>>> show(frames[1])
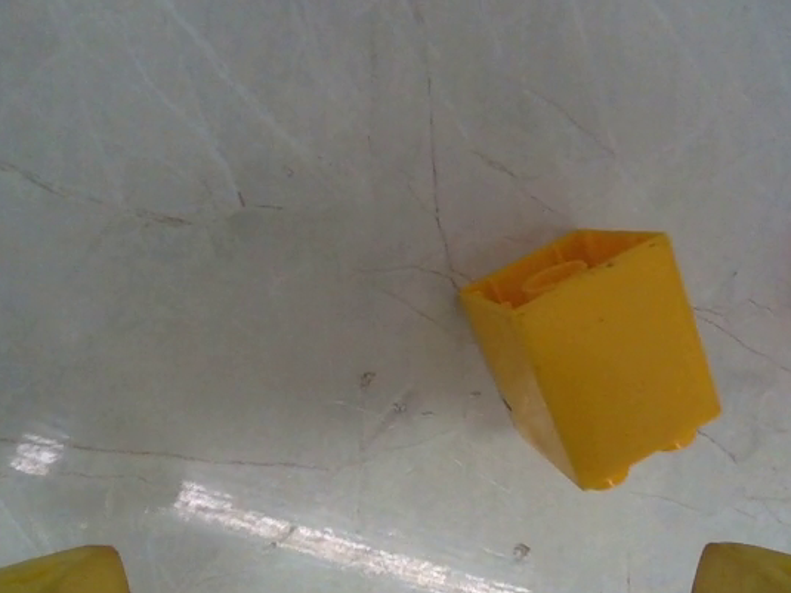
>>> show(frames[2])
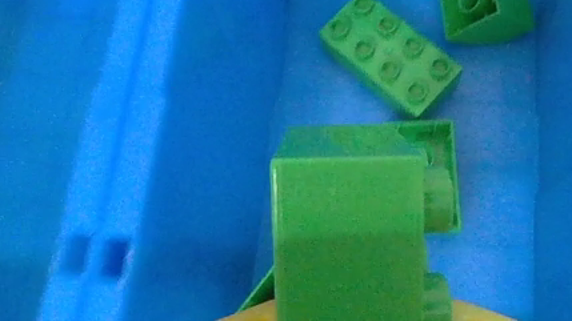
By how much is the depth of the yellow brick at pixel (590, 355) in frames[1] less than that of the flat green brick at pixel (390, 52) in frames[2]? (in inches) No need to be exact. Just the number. 6
